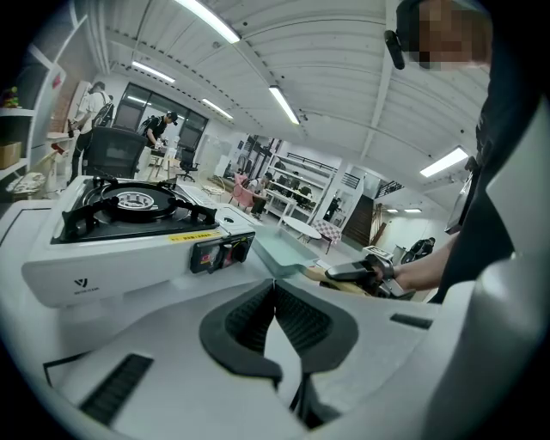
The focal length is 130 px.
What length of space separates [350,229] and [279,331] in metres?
6.352

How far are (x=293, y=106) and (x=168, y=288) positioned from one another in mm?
3755

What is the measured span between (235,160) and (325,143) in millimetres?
3589

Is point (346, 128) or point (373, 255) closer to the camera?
point (373, 255)

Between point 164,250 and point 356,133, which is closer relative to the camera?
point 164,250

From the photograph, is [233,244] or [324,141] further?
[324,141]

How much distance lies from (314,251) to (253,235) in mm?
2882

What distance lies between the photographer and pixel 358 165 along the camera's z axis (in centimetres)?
326.8

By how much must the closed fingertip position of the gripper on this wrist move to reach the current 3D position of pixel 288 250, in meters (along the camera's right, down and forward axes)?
(0.042, 0.056, 0.328)

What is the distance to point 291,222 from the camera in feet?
4.767

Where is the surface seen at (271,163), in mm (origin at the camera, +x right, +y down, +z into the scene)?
(-56, -1846, 4115)

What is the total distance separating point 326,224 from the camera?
2.964m

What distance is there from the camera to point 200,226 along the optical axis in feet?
0.609

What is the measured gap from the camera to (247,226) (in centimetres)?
27.0

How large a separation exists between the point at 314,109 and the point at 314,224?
8.874 feet

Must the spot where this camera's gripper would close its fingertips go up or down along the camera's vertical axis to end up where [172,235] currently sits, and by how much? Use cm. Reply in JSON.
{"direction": "up", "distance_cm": 3.3}

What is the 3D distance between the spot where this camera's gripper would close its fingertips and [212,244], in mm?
118

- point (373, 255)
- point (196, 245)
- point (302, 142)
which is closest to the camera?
point (196, 245)

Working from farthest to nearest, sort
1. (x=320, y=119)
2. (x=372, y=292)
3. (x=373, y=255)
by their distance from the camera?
(x=320, y=119) > (x=373, y=255) > (x=372, y=292)

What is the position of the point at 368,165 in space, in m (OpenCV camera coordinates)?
(2.750, -1.563, 3.125)

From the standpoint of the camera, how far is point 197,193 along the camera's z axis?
31.7 cm

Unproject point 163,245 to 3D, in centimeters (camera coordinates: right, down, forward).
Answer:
(-12.4, 3.0, 11.9)

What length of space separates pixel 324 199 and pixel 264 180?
203.3 cm

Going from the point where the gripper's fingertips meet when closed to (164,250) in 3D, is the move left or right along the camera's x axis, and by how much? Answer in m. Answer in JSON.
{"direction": "left", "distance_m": 0.134}

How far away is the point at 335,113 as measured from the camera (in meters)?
2.121

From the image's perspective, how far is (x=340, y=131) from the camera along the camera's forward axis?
8.614 ft

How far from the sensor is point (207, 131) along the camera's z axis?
4.223 m
